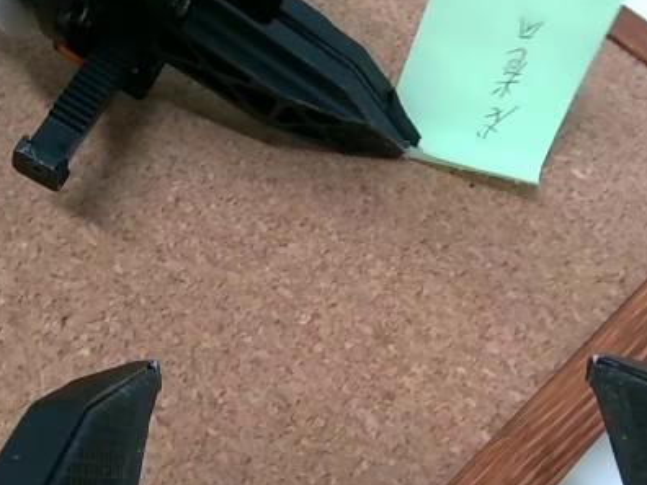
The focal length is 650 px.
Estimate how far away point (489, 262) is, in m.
0.180
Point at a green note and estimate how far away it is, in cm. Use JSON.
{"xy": [523, 4], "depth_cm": 18.2}
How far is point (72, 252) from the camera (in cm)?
16.8
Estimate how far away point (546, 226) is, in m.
0.189
